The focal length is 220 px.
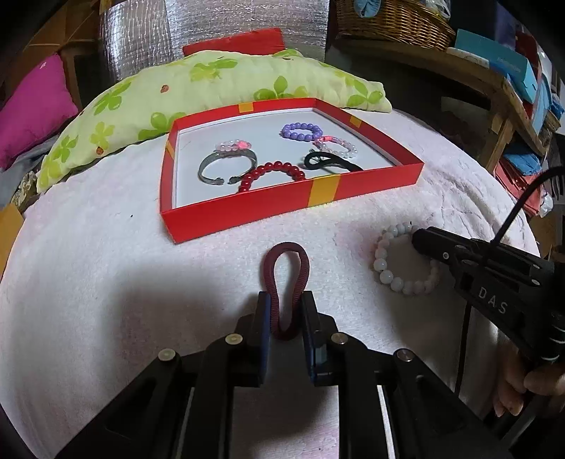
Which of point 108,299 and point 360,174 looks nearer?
point 108,299

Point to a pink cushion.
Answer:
[31,113]

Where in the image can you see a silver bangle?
(212, 169)

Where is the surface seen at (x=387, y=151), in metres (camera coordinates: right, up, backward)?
(0.140, 0.120, -0.243)

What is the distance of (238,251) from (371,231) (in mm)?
105

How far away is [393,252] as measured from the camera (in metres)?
0.152

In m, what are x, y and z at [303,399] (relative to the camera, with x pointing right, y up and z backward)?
(0.012, -0.084, -0.093)

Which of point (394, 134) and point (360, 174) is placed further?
point (394, 134)

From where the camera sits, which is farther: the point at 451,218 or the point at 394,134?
the point at 394,134

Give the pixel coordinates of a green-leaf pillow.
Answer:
[219, 88]

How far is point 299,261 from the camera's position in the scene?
0.485ft

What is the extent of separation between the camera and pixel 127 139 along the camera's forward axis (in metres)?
0.301

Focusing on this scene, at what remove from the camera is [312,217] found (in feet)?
0.571

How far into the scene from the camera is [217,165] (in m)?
0.223

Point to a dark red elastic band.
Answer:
(303, 262)

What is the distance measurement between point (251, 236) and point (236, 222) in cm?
1.6

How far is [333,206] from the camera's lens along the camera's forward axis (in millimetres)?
184

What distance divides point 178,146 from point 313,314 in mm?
291

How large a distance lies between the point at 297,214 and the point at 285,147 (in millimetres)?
118

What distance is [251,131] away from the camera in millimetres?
282

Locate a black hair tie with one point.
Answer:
(328,162)

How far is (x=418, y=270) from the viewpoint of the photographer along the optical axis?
0.140 metres

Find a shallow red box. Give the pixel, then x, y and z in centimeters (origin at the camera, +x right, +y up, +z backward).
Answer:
[289, 208], at (0.6, 2.7, -17.3)
